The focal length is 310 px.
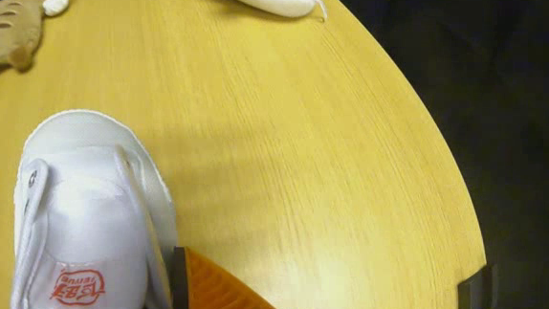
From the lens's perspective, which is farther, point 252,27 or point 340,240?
point 252,27

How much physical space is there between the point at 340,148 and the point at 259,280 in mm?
160

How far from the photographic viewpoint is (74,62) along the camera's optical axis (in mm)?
328

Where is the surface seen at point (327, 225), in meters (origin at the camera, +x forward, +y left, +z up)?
(0.270, -0.050, -0.070)

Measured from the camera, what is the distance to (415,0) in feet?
1.91

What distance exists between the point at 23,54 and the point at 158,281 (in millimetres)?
397

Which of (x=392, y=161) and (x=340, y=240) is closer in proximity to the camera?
(x=340, y=240)

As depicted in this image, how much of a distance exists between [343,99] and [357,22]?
0.18 meters

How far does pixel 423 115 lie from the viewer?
1.146ft

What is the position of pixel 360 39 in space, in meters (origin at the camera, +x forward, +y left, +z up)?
(0.403, -0.130, 0.174)

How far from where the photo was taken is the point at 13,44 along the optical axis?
28.2cm

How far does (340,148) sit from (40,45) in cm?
43.8

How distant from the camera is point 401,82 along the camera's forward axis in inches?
14.62

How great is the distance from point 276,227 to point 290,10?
1.003ft

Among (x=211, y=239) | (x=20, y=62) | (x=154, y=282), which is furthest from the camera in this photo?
(x=20, y=62)

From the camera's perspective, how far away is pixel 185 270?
0.12 m

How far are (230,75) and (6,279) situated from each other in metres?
0.35

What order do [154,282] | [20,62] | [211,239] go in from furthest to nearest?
[20,62] → [211,239] → [154,282]

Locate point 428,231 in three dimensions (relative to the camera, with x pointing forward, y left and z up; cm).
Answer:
(27.8, -16.0, -8.8)

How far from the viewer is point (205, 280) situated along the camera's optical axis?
115 millimetres

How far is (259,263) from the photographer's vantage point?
0.807 feet

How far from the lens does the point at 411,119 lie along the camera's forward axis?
34.3 cm
